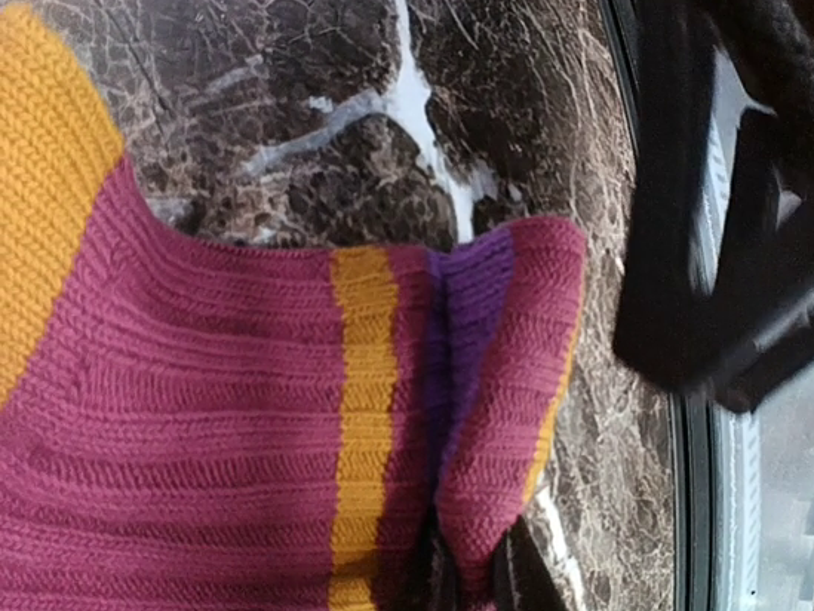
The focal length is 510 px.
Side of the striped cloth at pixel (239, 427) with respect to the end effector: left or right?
left
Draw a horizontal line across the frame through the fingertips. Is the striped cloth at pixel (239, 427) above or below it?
above
